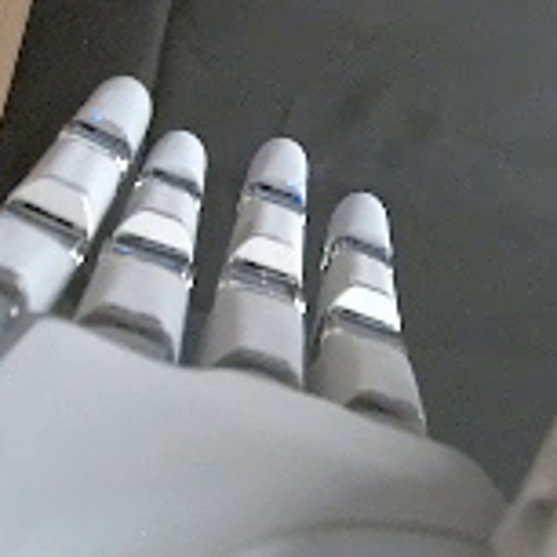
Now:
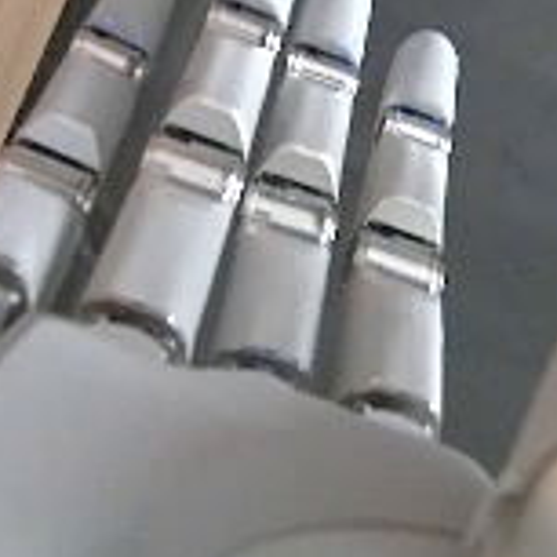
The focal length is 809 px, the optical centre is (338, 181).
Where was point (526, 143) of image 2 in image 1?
[502, 123]
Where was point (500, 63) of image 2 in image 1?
[461, 49]
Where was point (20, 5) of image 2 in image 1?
out of view
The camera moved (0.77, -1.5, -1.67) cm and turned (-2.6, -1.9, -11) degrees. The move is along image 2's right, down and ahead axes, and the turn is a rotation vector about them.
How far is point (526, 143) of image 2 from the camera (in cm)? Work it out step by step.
Same point in image 1: (502, 123)
Lens distortion: small
With the camera's turn undone = (502, 123) rotated by (2.6, 1.9, 11) degrees = (542, 121)
Shift in y = 121 − 143 = -22 px
Pixels from centre = 121 − 181 = -60 px
Depth = (focal length × move down − pixels from centre × move ahead) / shift = (809 × (-1.5) − (-60) × (-1.67)) / (-22) = (-1213.5 − 100.2) / (-22) = -1313.7 / (-22) = 59.7 cm
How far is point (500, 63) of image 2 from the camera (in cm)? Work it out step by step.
Same point in image 1: (461, 49)
Lens distortion: small, but non-square pixels can throw off triangulation
Estimated depth ≈ 59.4 cm
